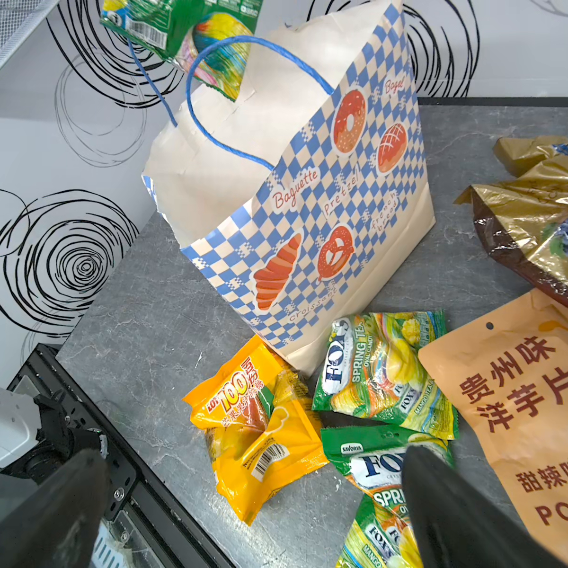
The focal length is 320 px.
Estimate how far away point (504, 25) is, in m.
0.454
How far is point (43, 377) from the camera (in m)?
0.646
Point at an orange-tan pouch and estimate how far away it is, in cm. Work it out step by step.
Location: (258, 421)
Opposite edges: (212, 462), (305, 387)
Size in pixels = √((305 − 212)² + (462 − 387)²) = 119 px
Actual size ≈ 13.5 cm
Depth = focal length × actual size ÷ size in pixels = 320 × 13.5 ÷ 119 = 36.3 cm
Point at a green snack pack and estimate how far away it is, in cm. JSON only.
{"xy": [374, 383], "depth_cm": 34.8}
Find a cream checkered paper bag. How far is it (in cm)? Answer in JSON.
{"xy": [298, 216], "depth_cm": 26.5}
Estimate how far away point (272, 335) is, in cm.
33.8
